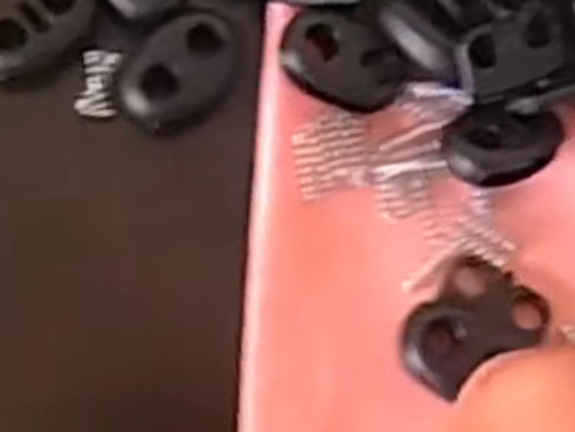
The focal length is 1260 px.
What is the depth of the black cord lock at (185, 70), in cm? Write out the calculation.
Edges: (116, 71), (237, 70)
Real span ≈ 2.0 cm
Span in pixels = sqrt((237 - 116)^2 + (71 - 70)^2) = 121 px
Distance from the camera = focal length * real span / span in pixels = 1260 * 2.0 / 121 = 20.8 cm
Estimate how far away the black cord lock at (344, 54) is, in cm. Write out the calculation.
Edges: (281, 64), (406, 64)
Real span ≈ 2.0 cm
Span in pixels = 406 - 281 = 125 px
Distance from the camera = focal length * real span / span in pixels = 1260 * 2.0 / 125 = 20.2 cm
